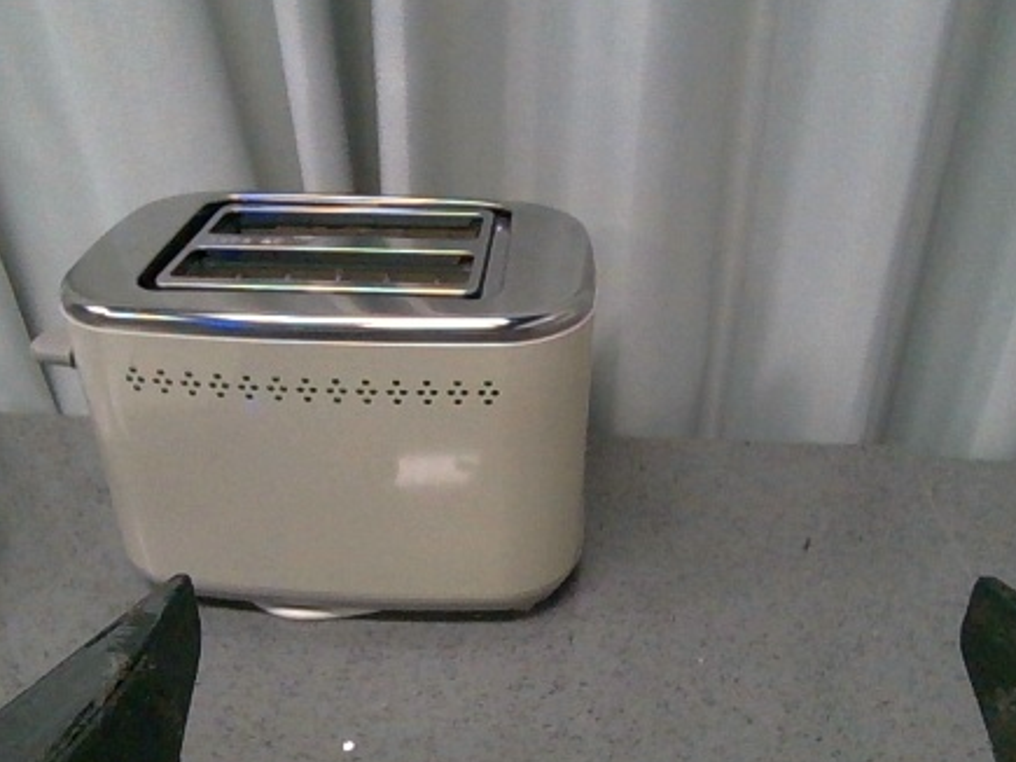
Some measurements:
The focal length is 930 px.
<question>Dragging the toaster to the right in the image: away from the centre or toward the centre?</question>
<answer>Toward the centre.</answer>
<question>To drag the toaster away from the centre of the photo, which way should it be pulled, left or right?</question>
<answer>Left.</answer>
